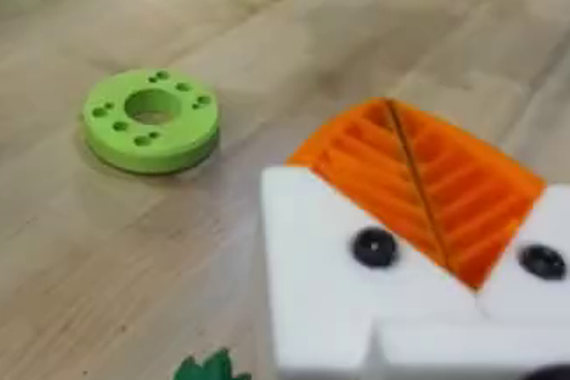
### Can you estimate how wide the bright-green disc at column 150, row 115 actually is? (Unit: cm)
8.4

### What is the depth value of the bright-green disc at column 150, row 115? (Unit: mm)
435

